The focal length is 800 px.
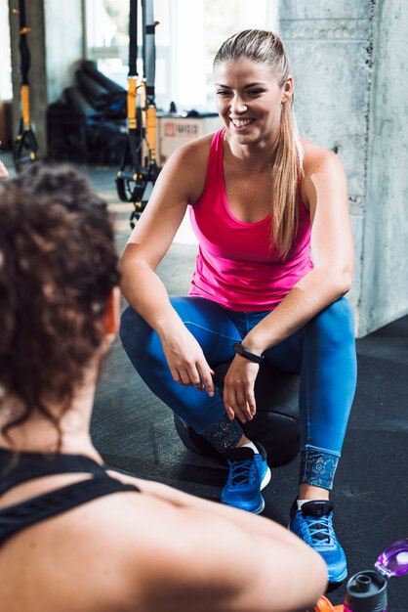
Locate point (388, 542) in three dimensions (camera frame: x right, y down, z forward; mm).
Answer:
(393, 501, 1703)

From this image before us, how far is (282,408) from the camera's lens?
200cm

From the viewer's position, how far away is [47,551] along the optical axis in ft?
2.24

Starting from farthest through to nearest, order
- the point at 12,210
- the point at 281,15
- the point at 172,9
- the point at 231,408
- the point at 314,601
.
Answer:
the point at 172,9, the point at 281,15, the point at 231,408, the point at 314,601, the point at 12,210

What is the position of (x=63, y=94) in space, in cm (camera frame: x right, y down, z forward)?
(-173, -261, 991)

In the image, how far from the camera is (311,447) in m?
1.67

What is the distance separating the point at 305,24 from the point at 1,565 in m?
2.64

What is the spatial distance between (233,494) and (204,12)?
7.74 meters

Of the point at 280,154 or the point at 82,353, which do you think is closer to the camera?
the point at 82,353

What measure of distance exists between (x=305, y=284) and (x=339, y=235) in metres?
0.14

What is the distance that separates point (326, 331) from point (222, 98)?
582 millimetres

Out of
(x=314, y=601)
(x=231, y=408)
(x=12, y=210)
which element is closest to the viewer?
(x=12, y=210)

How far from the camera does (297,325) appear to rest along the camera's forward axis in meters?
1.69

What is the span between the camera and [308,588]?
0.82m

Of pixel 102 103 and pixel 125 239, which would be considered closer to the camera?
pixel 125 239

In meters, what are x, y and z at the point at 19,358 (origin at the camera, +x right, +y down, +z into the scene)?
(-0.15, 0.04, 0.66)

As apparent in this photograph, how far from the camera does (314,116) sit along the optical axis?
2984 mm

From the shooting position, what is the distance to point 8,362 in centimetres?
67

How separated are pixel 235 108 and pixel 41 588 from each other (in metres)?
1.30

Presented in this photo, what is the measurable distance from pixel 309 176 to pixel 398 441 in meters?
0.81

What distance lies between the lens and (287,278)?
6.36 feet

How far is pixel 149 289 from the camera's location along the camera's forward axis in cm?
177

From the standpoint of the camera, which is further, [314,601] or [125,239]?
[125,239]
